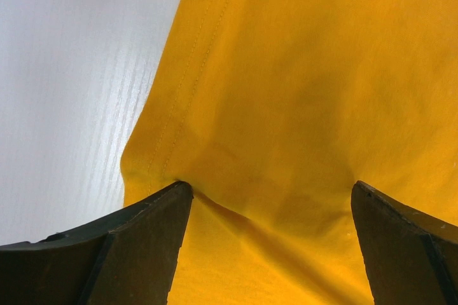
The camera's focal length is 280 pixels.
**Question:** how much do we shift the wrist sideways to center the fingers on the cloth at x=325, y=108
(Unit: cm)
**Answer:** right 3.0 cm

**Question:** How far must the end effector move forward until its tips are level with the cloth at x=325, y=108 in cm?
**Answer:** 2.9 cm

